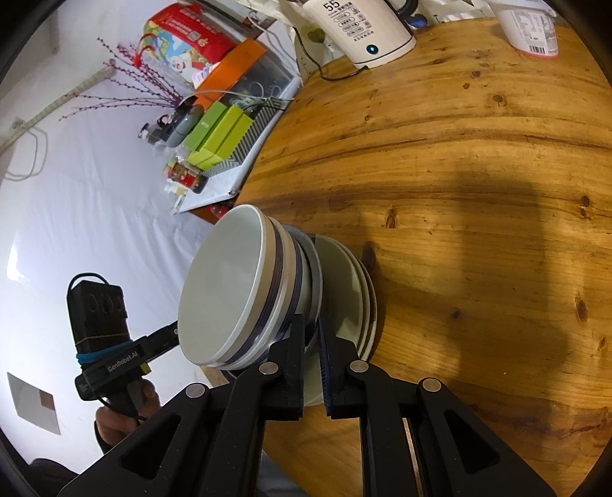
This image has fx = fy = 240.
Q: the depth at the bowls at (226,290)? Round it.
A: Maybe 18 centimeters.
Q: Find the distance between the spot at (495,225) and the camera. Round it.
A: Roughly 12 centimeters.
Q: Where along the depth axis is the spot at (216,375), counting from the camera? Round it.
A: About 28 centimeters.
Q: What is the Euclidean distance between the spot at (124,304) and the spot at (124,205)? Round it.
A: Roughly 94 centimeters.
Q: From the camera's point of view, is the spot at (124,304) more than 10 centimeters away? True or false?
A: True
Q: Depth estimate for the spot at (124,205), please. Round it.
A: Approximately 84 centimeters.
